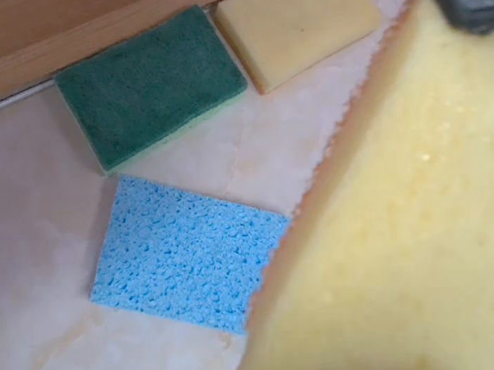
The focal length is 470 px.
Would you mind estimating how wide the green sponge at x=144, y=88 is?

Approximately 70 mm.

